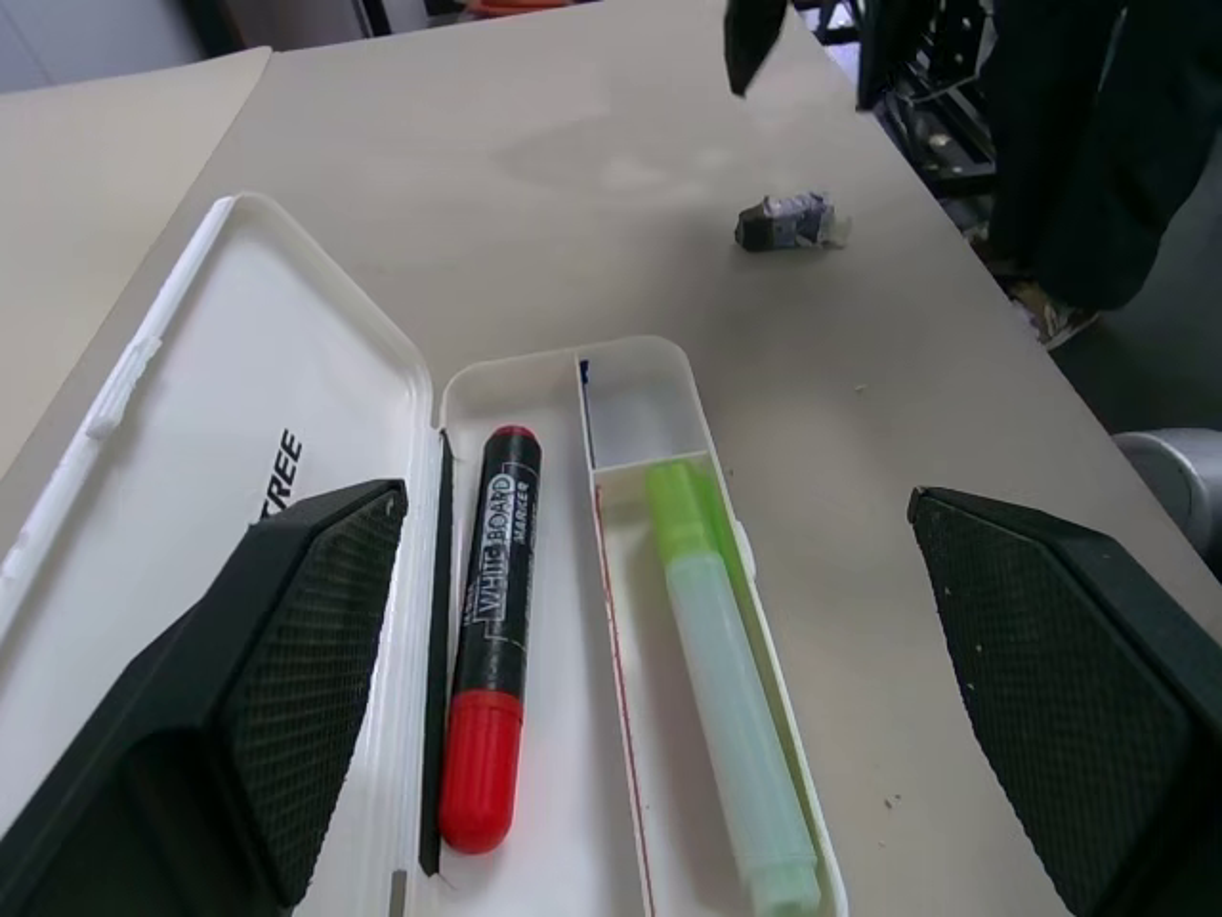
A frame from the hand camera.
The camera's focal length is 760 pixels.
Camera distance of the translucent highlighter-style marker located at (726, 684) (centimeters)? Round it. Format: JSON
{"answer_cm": 17}
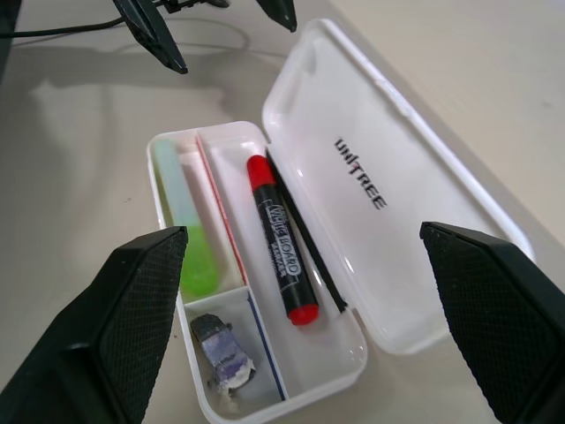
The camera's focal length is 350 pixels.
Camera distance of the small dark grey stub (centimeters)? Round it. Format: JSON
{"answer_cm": 17}
